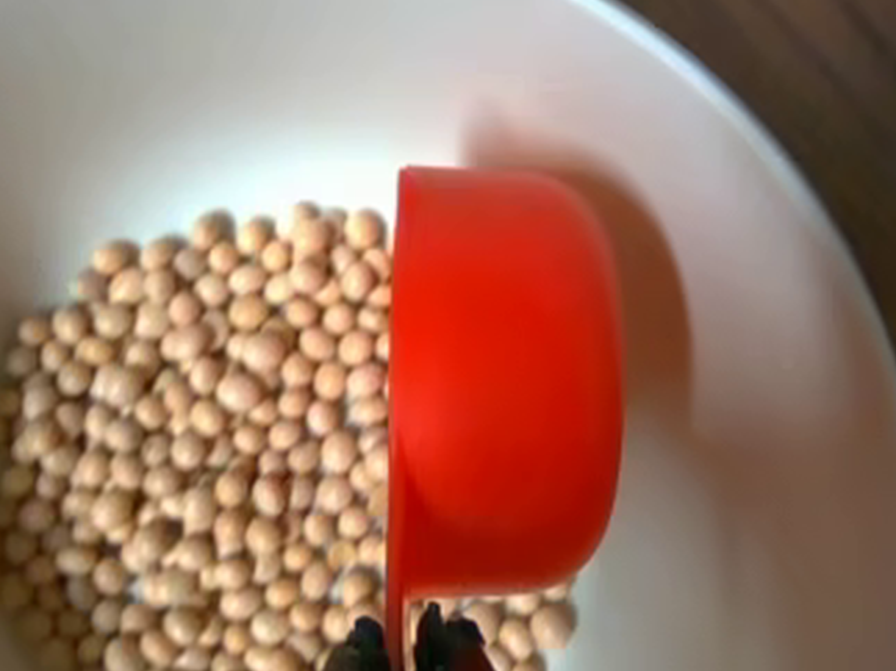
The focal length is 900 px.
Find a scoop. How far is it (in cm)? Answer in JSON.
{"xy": [509, 323], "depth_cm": 10.1}
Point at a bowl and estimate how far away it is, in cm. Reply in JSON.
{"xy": [237, 56], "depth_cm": 13.9}
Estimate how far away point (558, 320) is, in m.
0.10
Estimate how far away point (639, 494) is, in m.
0.17
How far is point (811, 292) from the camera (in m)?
0.12
